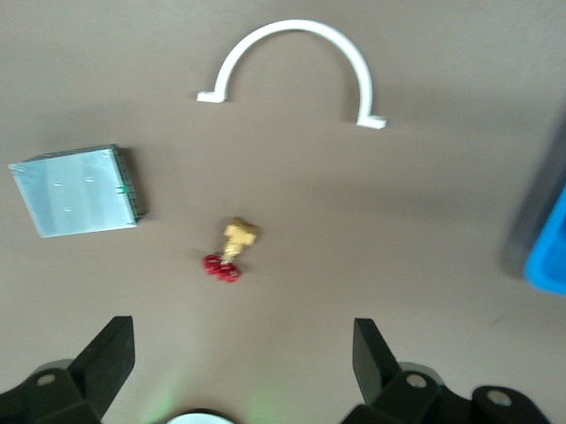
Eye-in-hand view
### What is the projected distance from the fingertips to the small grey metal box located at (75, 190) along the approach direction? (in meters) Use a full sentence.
Projected onto the approach axis, the distance from the fingertips to the small grey metal box located at (75, 190) comes to 0.28 meters.

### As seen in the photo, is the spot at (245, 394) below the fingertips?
Yes.

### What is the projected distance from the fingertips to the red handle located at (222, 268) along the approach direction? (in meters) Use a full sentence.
Projected onto the approach axis, the distance from the fingertips to the red handle located at (222, 268) comes to 0.30 meters.

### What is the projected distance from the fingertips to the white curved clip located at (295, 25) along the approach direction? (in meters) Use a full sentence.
Projected onto the approach axis, the distance from the fingertips to the white curved clip located at (295, 25) comes to 0.22 meters.

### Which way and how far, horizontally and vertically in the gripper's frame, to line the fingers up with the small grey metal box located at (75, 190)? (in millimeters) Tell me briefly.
The gripper should go 216 millimeters left and 46 millimeters up.

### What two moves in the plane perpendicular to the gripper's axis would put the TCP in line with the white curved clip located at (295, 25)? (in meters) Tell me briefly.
You'd move 0.04 meters right and 0.21 meters up.

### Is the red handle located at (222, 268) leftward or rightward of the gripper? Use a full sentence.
Relative to the end effector, the red handle located at (222, 268) falls on the left.

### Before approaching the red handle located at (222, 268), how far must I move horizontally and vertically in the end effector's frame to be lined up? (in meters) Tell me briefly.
Shift 0.05 meters left and 0.05 meters down.

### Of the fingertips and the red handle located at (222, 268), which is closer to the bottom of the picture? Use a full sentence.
The fingertips are closer to the bottom edge than the red handle located at (222, 268).

